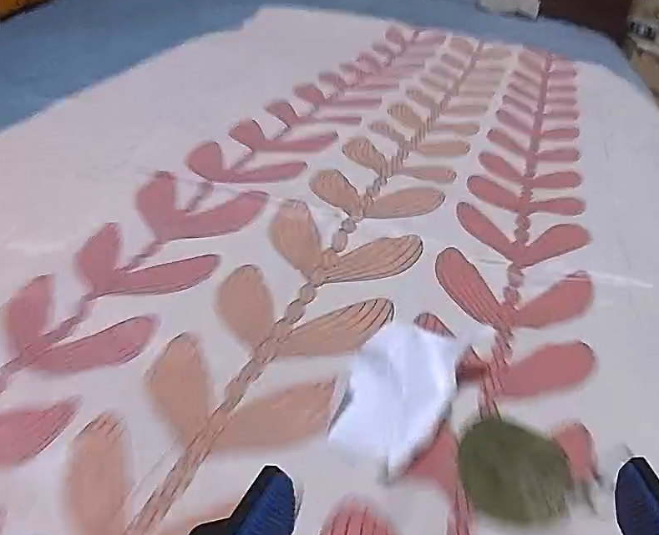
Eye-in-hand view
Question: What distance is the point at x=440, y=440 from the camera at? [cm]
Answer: Approx. 20.1 cm.

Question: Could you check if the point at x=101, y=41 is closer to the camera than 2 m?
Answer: Yes.

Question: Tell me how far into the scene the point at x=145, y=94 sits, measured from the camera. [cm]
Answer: Approx. 58.4 cm.

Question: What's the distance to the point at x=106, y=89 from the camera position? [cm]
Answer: Approx. 60.5 cm.

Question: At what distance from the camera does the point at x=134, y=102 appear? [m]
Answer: Approx. 0.561 m.

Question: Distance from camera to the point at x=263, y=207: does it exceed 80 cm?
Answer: No.

